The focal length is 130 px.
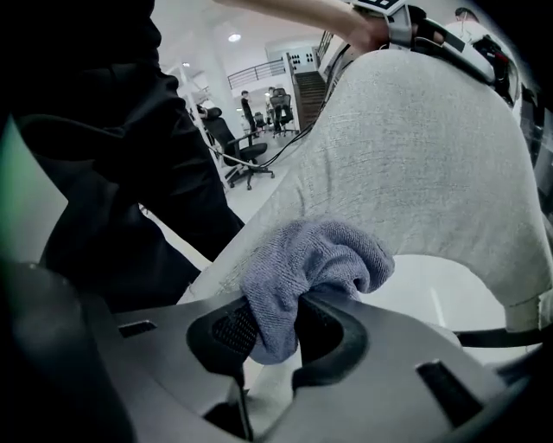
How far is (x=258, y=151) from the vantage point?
158.0 cm

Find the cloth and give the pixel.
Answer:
[315,254]

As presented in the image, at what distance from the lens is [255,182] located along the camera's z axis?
195.3 centimetres

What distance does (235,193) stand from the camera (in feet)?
5.99

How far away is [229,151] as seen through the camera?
1.55 m

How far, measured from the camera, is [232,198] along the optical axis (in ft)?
5.71

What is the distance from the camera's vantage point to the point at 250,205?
1.54m

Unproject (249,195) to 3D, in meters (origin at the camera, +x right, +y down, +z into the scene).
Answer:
(-0.401, -0.388, 1.707)

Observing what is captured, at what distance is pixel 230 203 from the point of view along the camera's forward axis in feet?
5.51

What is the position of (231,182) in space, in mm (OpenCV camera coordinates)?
(-769, -658, 1975)

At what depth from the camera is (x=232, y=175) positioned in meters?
2.13
